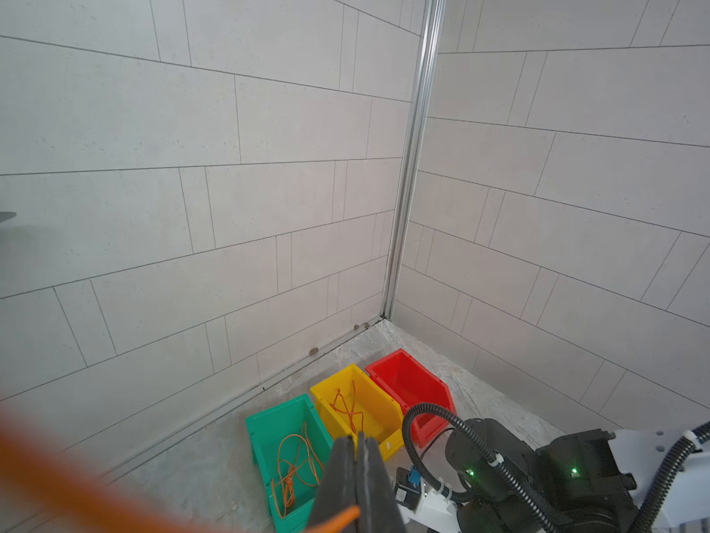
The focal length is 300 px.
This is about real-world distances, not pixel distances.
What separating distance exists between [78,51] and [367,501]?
507 millimetres

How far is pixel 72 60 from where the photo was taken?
351mm

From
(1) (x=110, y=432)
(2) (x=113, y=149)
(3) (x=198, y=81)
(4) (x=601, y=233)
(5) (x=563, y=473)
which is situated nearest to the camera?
(5) (x=563, y=473)

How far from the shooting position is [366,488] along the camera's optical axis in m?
0.07

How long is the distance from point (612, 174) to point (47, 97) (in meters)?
0.83

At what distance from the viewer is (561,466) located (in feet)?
0.93

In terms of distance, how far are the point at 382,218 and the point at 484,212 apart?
25.4cm

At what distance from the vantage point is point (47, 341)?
0.43 m

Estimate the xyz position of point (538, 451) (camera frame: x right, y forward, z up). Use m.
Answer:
(0.202, 0.315, -0.190)

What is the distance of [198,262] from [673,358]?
2.844 feet

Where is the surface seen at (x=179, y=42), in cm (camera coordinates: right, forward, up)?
(-22.8, 40.3, 27.2)

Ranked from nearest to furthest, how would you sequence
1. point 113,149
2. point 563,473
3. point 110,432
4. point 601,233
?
point 563,473, point 113,149, point 110,432, point 601,233

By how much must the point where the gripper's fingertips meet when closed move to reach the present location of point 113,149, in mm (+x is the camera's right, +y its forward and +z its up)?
(-318, 308, 197)

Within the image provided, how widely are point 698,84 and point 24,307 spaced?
39.38 inches

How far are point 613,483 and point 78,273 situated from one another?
66.5cm

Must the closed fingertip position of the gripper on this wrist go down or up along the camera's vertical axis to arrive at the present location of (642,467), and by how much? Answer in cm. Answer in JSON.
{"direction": "down", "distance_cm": 11.2}

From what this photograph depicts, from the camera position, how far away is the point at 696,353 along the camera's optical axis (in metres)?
0.50

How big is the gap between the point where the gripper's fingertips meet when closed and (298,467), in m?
0.51

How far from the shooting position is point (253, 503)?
18.37 inches

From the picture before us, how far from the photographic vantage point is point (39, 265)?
15.55 inches

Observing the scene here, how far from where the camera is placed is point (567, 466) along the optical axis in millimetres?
279

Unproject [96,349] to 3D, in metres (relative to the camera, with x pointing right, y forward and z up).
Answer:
(-0.407, 0.469, -0.123)

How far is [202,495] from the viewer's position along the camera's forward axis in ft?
1.55

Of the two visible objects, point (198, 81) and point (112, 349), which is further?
point (112, 349)

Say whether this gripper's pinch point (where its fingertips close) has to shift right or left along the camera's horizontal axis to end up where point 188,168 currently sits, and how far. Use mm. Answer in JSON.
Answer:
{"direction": "left", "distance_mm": 255}

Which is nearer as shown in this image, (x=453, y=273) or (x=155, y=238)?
(x=155, y=238)
